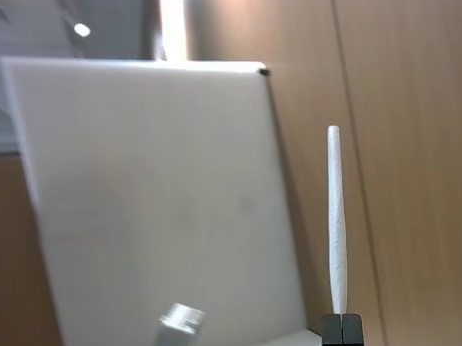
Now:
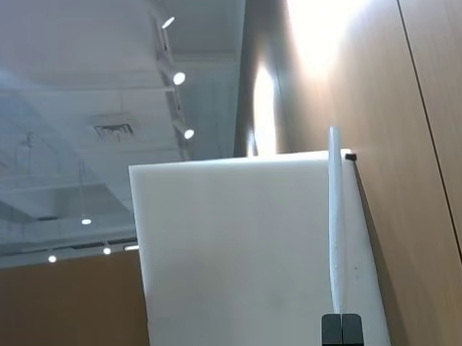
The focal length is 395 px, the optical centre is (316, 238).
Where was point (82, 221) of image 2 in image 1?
out of view
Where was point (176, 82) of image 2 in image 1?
out of view
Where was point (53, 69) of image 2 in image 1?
out of view
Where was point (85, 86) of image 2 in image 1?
out of view
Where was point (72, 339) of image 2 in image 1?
out of view
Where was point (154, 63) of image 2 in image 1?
out of view
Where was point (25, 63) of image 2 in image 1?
out of view
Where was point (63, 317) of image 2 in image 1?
out of view
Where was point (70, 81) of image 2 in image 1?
out of view
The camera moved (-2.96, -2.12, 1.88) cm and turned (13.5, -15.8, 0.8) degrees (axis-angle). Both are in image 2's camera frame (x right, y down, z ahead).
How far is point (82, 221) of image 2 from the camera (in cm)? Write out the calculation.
Same point in image 1: out of view, so can't triangulate
Depth ≈ 475.6 cm
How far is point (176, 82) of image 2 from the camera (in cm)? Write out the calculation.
Same point in image 1: out of view, so can't triangulate
Depth ≈ 349.4 cm
